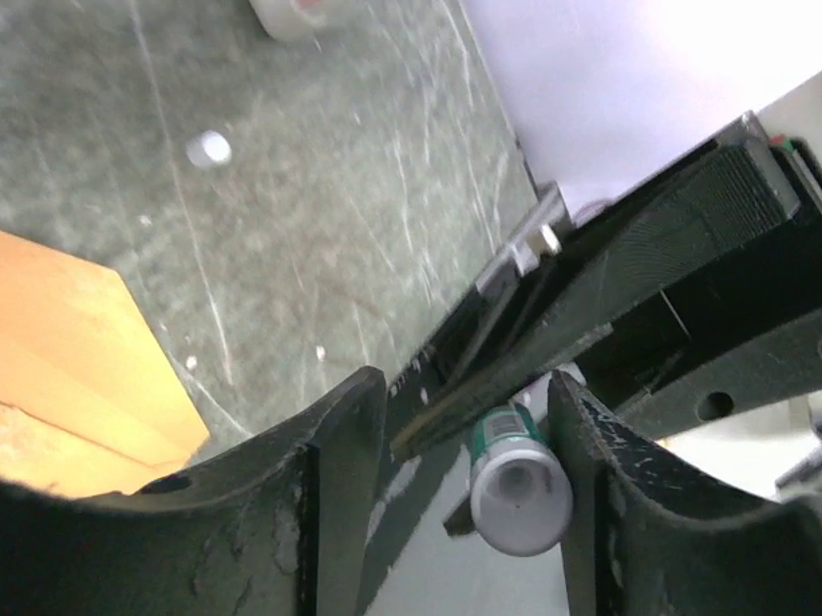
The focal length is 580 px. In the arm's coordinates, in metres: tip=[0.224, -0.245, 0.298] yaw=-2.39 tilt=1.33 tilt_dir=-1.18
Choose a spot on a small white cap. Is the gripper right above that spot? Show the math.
Small white cap: at (209, 147)
Going straight down, the gripper lands at: (43, 414)
Gap right in the image ≈ 0.056 m
Gap up in the image ≈ 0.179 m
Image right, in the arm's axes = (cos(yaw), sin(yaw)) = (cos(-2.39), sin(-2.39)) = (-0.731, -0.683)
Image up, in the arm's axes = (-sin(yaw), cos(yaw)) = (0.683, -0.731)
Move = gap right · image right + gap up · image up = 0.056 · (-0.731, -0.683) + 0.179 · (0.683, -0.731) = (0.081, -0.169) m
Goal = tip + move = (0.224, -0.245) + (0.081, -0.169) = (0.305, -0.414) m
Length of the move = √(0.081² + (-0.169)²) = 0.187 m
Lined up (within 0.02 m)? 0.187 ≥ 0.02, so no
